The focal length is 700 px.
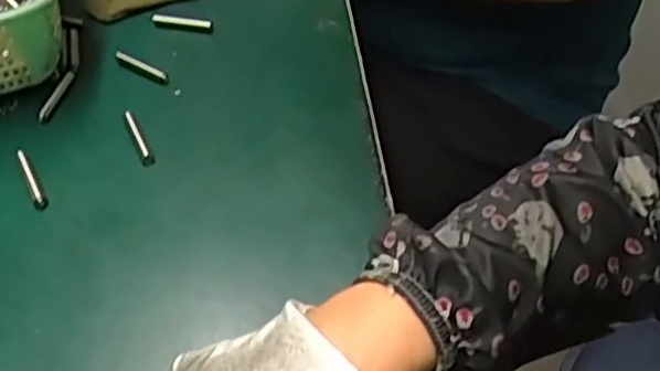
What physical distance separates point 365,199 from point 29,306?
194 millimetres

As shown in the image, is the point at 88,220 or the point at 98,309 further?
the point at 88,220

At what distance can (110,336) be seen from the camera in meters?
0.351

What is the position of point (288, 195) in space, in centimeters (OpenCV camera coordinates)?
(-2.5, 0.6, 42.9)

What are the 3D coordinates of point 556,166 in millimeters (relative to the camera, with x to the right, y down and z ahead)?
(99, -8, 305)

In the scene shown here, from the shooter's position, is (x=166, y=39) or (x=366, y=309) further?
(x=166, y=39)

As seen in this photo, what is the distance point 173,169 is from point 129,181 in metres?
0.028

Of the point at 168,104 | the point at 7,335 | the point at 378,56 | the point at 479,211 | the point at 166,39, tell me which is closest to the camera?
the point at 479,211

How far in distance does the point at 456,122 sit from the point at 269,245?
34.7cm

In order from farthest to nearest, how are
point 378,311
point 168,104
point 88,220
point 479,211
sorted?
1. point 168,104
2. point 88,220
3. point 479,211
4. point 378,311

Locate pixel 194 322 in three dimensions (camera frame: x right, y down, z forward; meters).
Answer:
(-0.069, 0.070, 0.357)

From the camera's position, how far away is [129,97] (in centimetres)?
48.6

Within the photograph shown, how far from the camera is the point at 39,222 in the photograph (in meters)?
0.411

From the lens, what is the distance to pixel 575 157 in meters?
0.307

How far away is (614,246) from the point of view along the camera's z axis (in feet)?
0.950

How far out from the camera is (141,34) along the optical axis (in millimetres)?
543

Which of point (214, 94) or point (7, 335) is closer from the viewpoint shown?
point (7, 335)

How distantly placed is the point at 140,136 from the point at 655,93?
116.0 cm

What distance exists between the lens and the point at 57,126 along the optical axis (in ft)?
1.549

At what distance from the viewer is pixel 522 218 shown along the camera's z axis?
288 millimetres

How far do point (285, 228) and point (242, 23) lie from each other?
212 mm

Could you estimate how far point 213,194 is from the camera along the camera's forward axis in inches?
16.82

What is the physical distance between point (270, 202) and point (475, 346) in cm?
19.1
